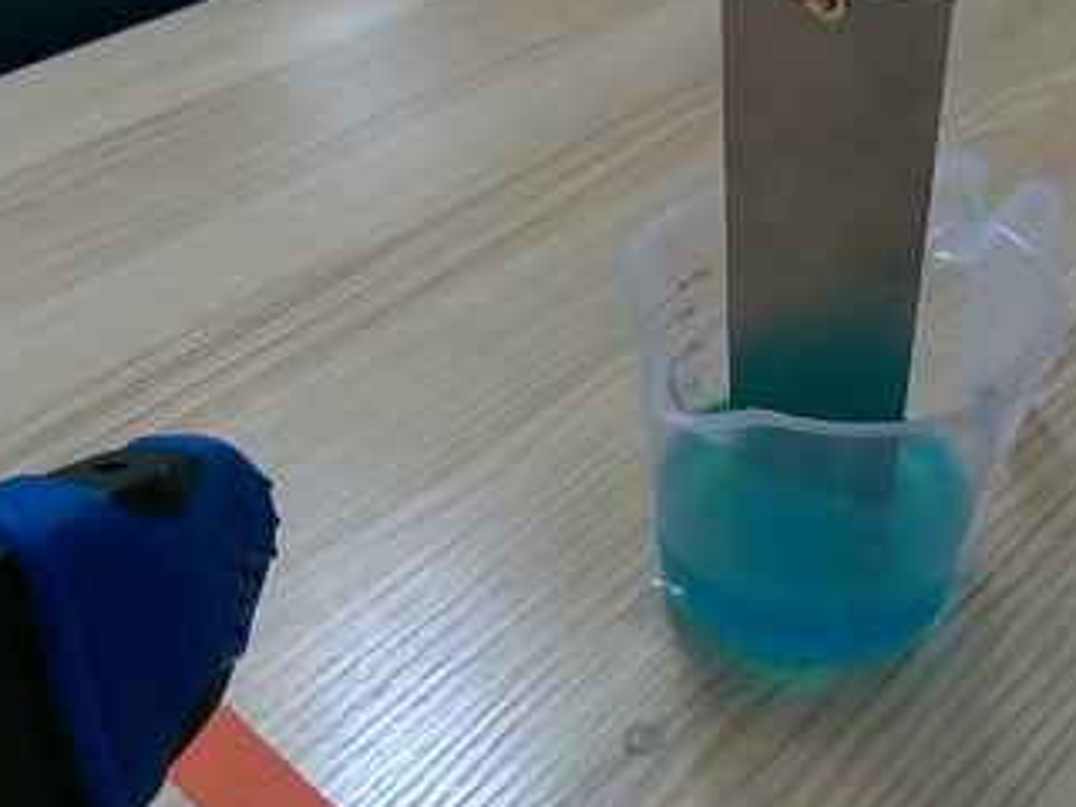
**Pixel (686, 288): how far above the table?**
2.6 inches

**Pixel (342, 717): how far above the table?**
0.0 inches

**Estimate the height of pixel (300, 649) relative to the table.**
0.0 inches

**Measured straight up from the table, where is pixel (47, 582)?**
7.3 inches

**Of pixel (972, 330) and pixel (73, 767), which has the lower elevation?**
pixel (972, 330)

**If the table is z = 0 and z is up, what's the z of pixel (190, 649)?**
6.7 inches

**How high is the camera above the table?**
9.8 inches

